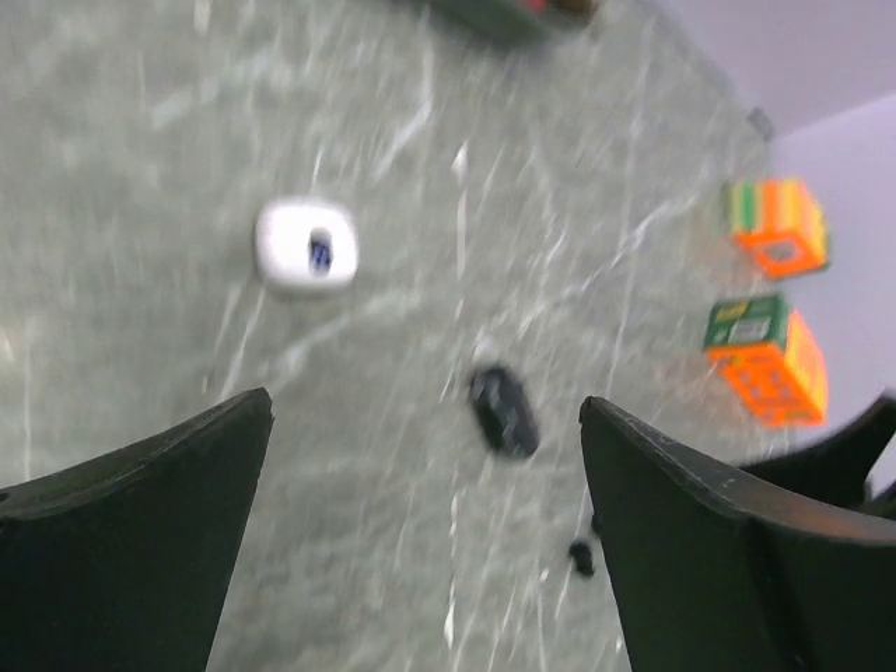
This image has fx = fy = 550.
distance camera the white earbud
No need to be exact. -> 27 cm.
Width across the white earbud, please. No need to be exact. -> 5 cm.
